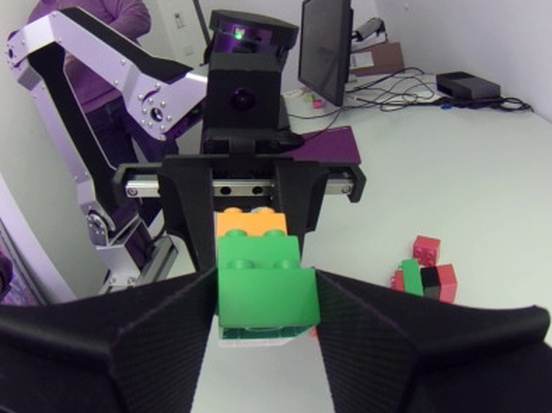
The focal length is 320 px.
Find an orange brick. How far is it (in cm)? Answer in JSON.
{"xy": [250, 219], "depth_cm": 14.4}
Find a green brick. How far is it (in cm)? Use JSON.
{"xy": [268, 286], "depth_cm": 10.0}
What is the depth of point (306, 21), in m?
1.186
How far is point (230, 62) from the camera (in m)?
0.175
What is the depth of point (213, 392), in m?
0.282
